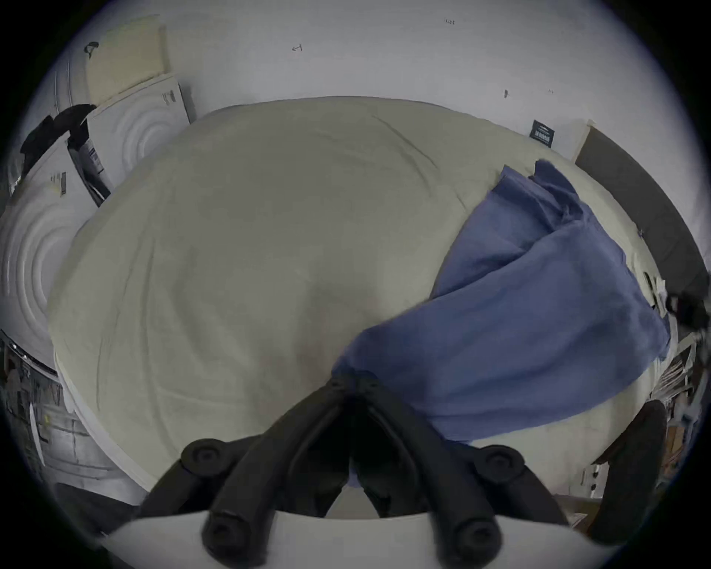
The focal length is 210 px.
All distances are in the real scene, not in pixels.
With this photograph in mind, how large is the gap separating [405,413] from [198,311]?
15.3 centimetres

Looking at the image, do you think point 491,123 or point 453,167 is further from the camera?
point 491,123

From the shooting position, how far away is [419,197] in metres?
0.200

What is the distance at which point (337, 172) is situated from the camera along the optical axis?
0.221m

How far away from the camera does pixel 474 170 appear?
0.251 metres

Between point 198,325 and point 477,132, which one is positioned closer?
point 198,325

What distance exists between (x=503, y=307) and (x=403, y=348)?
0.098 m

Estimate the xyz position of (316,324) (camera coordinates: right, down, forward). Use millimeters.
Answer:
(-25, 25, 130)

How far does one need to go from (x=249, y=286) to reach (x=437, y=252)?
0.149m

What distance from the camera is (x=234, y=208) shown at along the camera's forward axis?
189 mm

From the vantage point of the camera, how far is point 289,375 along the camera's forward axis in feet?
0.373

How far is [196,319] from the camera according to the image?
12.6 centimetres

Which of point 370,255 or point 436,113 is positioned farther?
point 436,113

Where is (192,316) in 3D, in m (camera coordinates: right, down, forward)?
(-0.124, 0.023, 0.126)

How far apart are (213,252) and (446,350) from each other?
20.5cm

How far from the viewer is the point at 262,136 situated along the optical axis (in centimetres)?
31.2

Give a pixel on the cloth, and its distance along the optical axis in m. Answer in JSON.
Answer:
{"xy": [393, 353], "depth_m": 0.130}

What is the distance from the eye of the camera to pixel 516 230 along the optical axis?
7.26 inches
